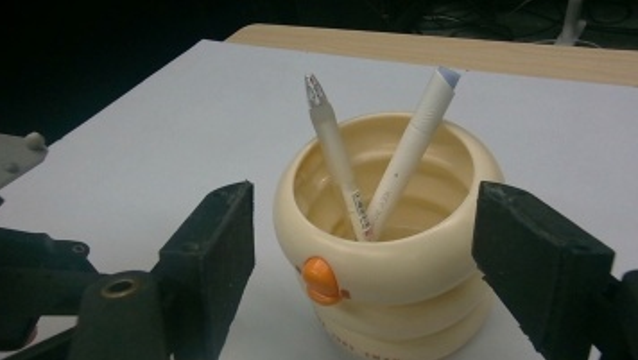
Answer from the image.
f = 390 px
| distance from the point at (x=196, y=54) to the cream cup at (x=398, y=267) (metres) | 0.514 |
| d(the point at (x=536, y=151), the point at (x=85, y=85)) (metres) | 0.804 |
| range the point at (x=208, y=49) to the point at (x=362, y=239) (metres) | 0.467 |
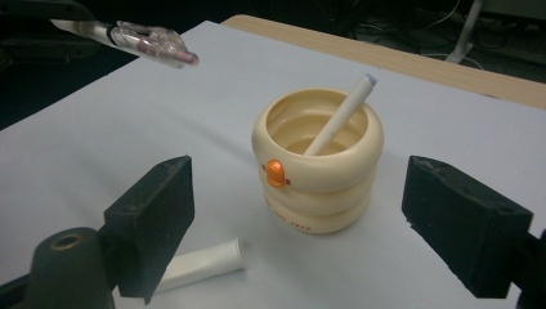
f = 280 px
| distance from the white cap at (x=200, y=264) to the white pen at (x=341, y=116) (metres) | 0.166 |
| d(the point at (x=150, y=211), the point at (x=159, y=44)) (metres) | 0.094 |
| range the point at (x=89, y=53) to the point at (x=95, y=119) (metres) | 0.295 |
